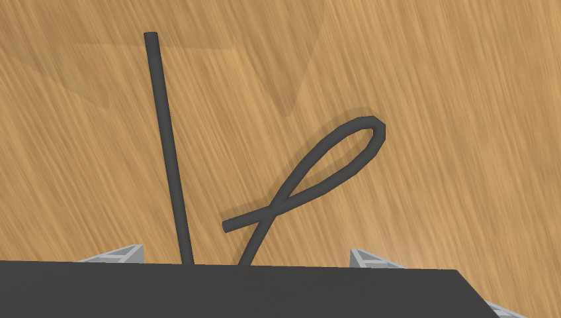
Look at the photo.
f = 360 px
[INFO] measured depth of the surface at (442, 199): 16.3 cm
[INFO] the surface at (161, 252) depth: 17.1 cm
[INFO] Euclidean the surface at (161, 252)–the surface at (32, 208): 6.4 cm
[INFO] the surface at (254, 6) depth (from camera): 14.8 cm
[INFO] the surface at (239, 71) distance from viewpoint: 15.3 cm
[INFO] the surface at (442, 199) ↔ the surface at (239, 71) distance: 10.7 cm
